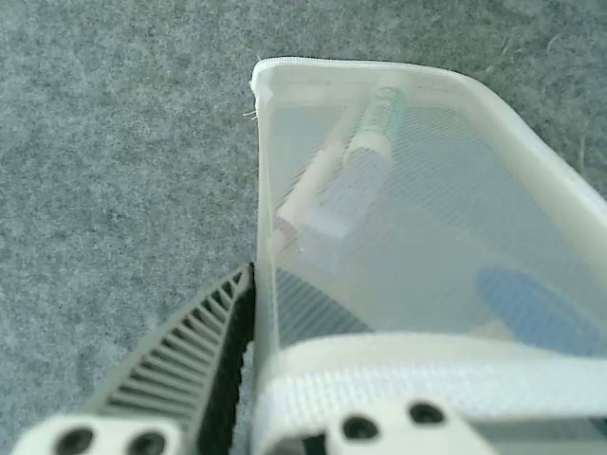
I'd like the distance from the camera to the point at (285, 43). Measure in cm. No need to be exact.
23 centimeters.
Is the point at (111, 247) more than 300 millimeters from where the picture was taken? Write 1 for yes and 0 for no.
0
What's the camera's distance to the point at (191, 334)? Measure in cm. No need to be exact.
9 centimeters.
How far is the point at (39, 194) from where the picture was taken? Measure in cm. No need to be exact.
23 centimeters.
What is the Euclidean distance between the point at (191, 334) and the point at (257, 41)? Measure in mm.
187 millimeters.
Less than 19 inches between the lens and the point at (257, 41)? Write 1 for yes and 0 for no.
1
